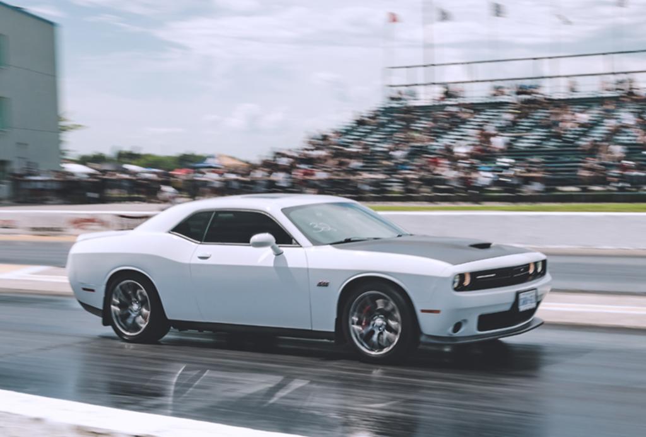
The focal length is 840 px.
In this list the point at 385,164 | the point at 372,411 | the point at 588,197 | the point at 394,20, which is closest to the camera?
the point at 372,411

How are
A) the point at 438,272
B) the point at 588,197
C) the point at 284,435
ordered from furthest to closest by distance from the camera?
the point at 588,197 > the point at 438,272 > the point at 284,435

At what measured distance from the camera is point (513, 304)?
21.4ft

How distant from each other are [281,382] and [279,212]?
166cm

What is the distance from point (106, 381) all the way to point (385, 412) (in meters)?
2.31

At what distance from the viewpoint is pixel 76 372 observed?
6668 mm

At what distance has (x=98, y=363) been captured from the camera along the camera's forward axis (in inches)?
276

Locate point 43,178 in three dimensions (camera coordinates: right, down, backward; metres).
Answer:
(-12.68, -1.83, -38.12)

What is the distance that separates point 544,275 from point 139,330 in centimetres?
367

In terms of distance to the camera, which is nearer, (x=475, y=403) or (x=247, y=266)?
(x=475, y=403)

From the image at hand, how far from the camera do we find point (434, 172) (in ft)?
95.4

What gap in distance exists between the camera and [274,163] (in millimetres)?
32125

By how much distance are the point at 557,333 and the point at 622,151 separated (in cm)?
2061

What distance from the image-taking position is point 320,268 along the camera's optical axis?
6695 mm

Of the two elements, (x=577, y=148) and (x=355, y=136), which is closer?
(x=577, y=148)

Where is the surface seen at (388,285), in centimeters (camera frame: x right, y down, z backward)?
(50, 51, -641)

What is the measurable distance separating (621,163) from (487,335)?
2136cm

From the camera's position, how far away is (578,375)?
6.21 metres

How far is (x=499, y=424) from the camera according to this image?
489 cm

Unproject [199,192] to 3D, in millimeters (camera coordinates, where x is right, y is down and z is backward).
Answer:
(-4992, -1072, -33969)

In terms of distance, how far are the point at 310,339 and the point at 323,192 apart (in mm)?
22526

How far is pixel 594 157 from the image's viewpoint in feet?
89.2

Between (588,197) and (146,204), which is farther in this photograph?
(146,204)
